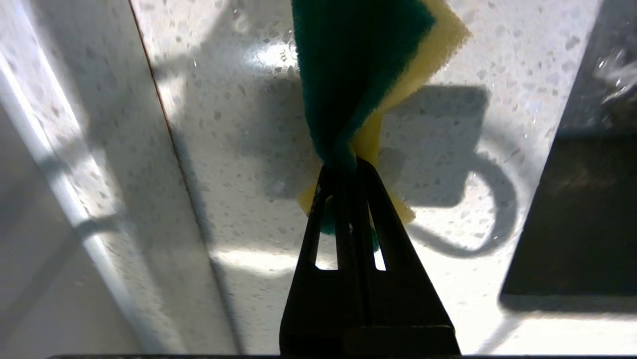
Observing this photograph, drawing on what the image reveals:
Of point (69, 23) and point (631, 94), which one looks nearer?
point (69, 23)

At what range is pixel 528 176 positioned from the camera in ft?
0.445

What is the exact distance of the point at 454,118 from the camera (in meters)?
0.124

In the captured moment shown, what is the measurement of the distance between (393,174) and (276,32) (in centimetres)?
7.1

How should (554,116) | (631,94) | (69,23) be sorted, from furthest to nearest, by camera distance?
(631,94) → (554,116) → (69,23)

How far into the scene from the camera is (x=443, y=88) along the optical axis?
0.118 metres

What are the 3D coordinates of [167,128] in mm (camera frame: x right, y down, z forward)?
(-60, -22, 127)

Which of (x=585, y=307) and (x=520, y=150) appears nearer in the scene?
(x=520, y=150)

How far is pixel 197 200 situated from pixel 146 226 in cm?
2.9

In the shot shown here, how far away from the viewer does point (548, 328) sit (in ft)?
0.603

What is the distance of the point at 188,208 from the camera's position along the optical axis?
0.144 metres

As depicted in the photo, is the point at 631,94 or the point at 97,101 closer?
the point at 97,101

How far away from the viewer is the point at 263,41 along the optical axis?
0.355 feet

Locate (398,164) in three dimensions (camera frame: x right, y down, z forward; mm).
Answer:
(33, -9, 134)

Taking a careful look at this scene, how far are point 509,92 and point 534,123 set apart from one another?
17 millimetres

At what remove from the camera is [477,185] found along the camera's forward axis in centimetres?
14.0

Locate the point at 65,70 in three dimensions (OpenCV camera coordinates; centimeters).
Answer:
(-6.8, -3.1, 8.6)

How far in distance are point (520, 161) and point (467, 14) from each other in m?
0.065

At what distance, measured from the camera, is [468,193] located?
142 millimetres

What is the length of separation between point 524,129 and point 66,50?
0.505ft

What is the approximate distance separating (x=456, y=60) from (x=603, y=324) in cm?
17.8

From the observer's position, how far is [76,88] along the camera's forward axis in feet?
0.294

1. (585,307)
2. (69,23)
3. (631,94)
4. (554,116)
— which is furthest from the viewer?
(631,94)
